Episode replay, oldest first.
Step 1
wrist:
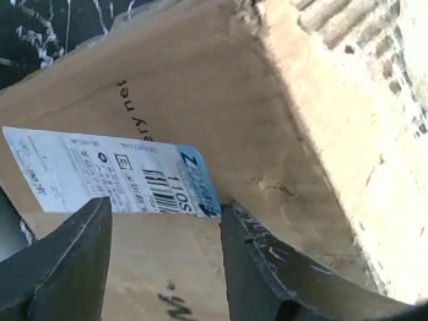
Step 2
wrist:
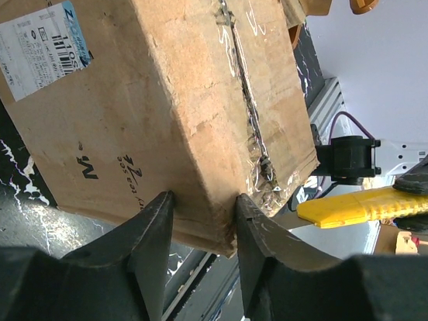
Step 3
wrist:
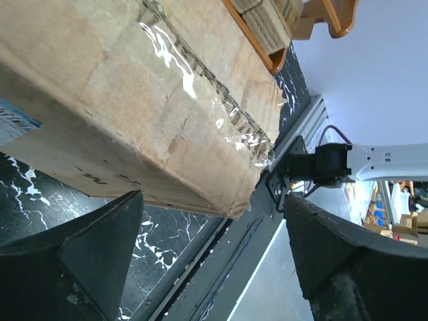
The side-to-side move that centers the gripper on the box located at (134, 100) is 30 mm to the left.
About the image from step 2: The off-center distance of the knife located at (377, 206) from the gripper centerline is 81 mm to the right.
